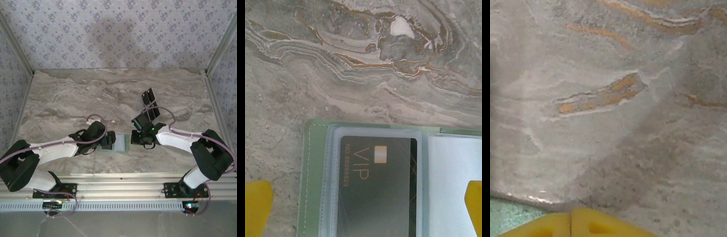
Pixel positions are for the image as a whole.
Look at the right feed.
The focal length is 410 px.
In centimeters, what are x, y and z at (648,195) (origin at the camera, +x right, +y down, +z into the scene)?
(1.0, 2.0, 11.1)

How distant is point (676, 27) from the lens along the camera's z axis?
0.099m

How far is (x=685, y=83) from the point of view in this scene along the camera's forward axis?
0.102 m

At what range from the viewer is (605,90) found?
10.7 centimetres

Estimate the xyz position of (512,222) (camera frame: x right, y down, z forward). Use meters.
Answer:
(-0.028, 0.031, 0.120)

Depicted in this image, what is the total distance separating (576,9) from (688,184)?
0.053m

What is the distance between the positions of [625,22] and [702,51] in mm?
20

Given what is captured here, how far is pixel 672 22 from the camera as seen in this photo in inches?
3.91

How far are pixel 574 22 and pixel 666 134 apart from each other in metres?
0.037

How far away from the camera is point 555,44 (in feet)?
0.349

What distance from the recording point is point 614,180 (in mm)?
112

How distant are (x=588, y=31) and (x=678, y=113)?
0.031 m

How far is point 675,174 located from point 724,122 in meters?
0.018

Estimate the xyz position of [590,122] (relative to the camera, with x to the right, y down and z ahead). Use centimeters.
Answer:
(-0.5, 0.1, 10.9)

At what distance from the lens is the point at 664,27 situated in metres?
0.100

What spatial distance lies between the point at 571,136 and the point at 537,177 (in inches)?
0.64

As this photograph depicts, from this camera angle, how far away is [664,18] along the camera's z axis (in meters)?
0.099

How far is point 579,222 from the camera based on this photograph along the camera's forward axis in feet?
0.280
